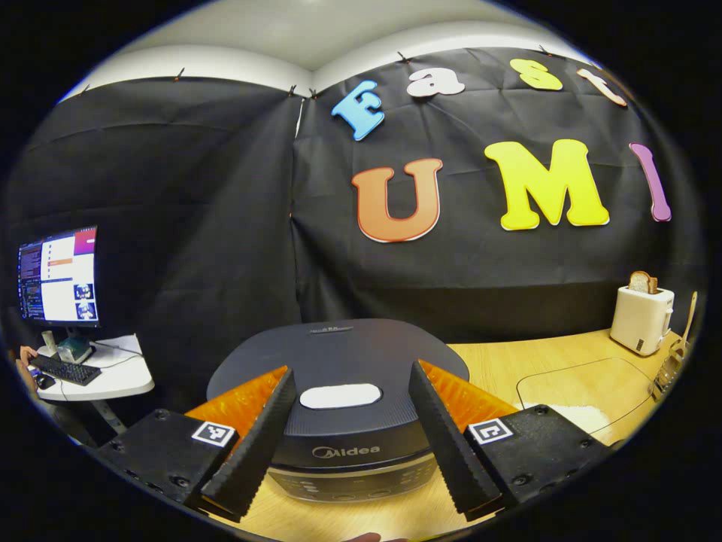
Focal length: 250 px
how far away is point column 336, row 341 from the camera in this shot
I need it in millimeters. 237 millimeters.
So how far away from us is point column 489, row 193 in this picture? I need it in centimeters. 55.2 centimeters.
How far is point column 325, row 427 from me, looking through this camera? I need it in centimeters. 10.9 centimeters.
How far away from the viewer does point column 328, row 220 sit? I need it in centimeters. 83.2 centimeters.
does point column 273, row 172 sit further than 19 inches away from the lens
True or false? True.
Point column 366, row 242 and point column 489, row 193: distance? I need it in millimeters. 414 millimeters.
